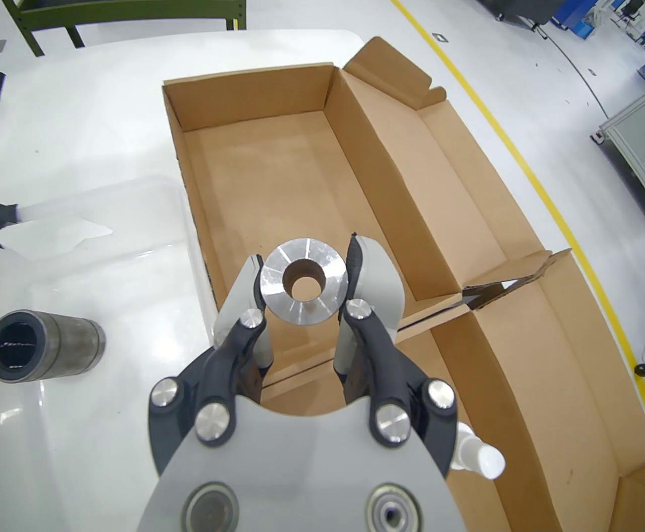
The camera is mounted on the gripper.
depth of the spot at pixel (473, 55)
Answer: 164.1 cm
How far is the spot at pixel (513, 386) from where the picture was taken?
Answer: 19.8 cm
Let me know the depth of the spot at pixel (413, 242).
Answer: 26.0 cm
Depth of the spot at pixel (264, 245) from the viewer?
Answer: 27.2 cm
